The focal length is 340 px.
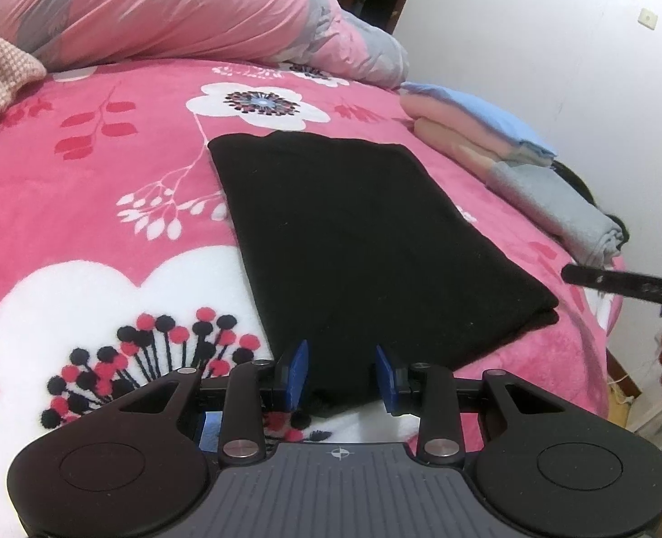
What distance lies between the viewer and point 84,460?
0.05m

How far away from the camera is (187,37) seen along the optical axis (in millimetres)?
549

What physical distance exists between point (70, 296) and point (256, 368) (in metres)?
0.13

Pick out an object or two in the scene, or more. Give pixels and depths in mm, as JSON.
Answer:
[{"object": "pink floral blanket", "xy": [113, 163], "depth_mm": 263}]

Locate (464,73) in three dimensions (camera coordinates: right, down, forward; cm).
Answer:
(68.8, -102.3, 146.9)

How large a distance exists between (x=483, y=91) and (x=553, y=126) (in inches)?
16.46

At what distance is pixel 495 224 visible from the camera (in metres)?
0.39

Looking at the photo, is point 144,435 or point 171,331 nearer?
point 144,435

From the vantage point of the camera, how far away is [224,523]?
41 mm

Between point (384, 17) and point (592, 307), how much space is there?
2.35 m

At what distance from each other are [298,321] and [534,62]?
1664mm

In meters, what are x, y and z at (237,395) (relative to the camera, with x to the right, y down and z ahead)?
(-0.025, 0.033, 0.083)

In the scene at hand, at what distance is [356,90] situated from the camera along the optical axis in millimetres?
831

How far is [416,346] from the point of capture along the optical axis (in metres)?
0.18

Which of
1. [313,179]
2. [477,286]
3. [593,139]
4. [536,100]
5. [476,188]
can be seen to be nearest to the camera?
[477,286]

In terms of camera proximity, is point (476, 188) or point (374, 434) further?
point (476, 188)

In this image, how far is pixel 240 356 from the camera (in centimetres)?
15.7

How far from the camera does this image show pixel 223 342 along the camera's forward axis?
0.16 m
